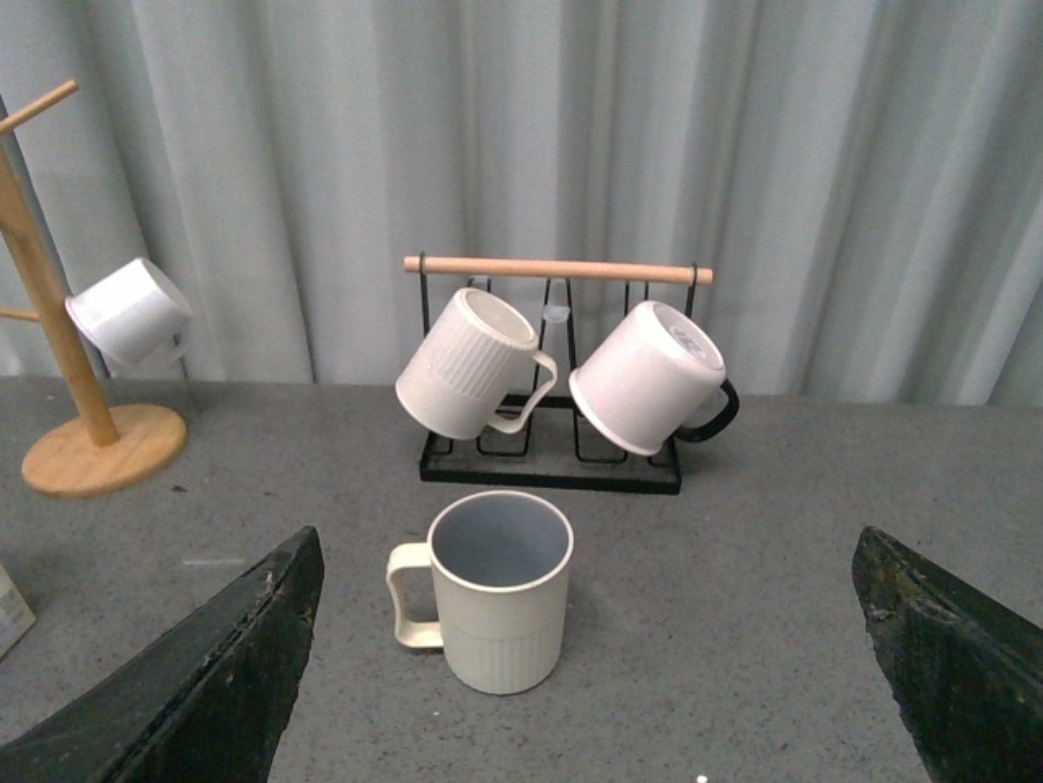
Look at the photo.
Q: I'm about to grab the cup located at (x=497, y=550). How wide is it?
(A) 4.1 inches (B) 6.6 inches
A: (A) 4.1 inches
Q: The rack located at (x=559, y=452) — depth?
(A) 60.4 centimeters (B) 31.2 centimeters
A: (A) 60.4 centimeters
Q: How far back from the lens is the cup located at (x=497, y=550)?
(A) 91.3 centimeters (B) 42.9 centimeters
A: (B) 42.9 centimeters
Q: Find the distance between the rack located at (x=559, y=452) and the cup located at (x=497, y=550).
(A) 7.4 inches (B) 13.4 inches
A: (A) 7.4 inches
